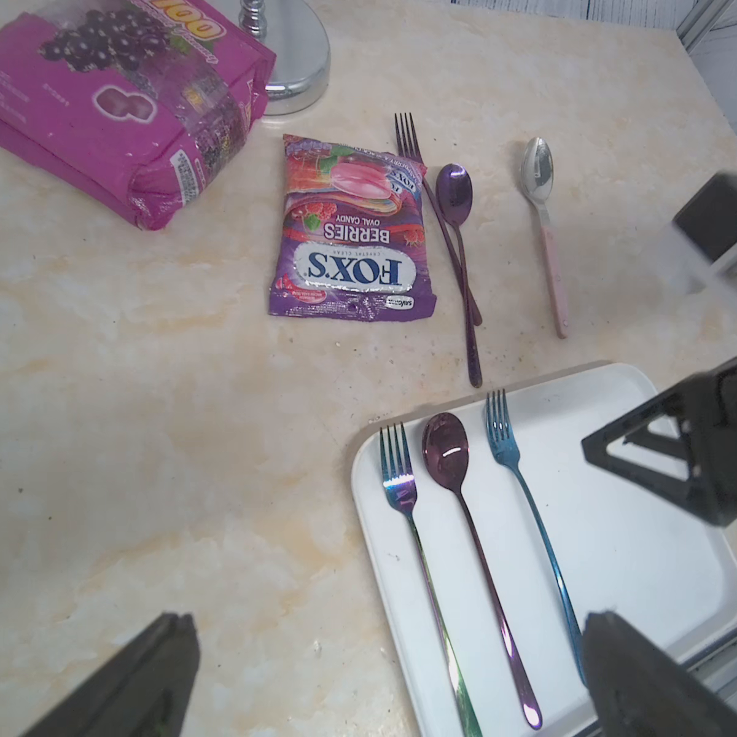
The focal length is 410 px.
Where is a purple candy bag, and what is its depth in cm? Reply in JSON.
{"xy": [351, 269], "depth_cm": 31.4}
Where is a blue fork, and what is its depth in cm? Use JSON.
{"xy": [499, 431], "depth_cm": 33.0}
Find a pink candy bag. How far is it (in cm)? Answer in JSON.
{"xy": [118, 90], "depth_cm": 26.2}
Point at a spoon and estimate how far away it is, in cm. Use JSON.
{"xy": [445, 438], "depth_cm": 29.8}
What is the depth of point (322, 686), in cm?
24.8
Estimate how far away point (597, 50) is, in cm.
57.0
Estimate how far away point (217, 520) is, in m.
0.260
